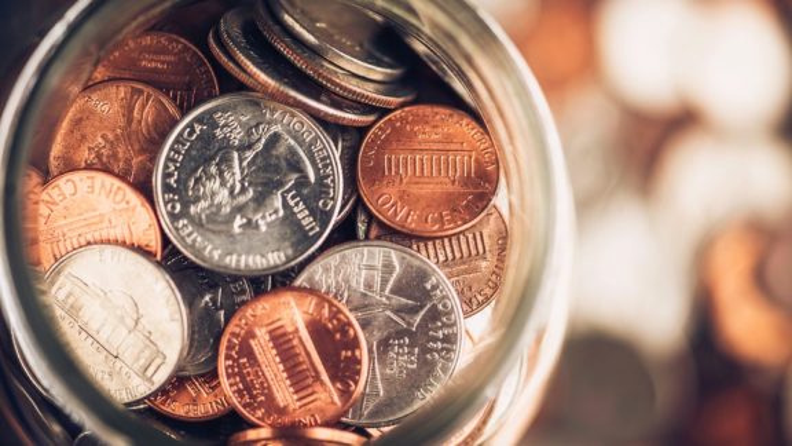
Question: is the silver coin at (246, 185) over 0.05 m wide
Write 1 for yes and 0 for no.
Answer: 0

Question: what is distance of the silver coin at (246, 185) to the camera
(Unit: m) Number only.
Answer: 0.164

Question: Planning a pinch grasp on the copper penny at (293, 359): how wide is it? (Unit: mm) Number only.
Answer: 19

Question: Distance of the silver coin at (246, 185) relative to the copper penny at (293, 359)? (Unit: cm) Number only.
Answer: 2.3

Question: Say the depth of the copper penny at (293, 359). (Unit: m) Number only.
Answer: 0.163

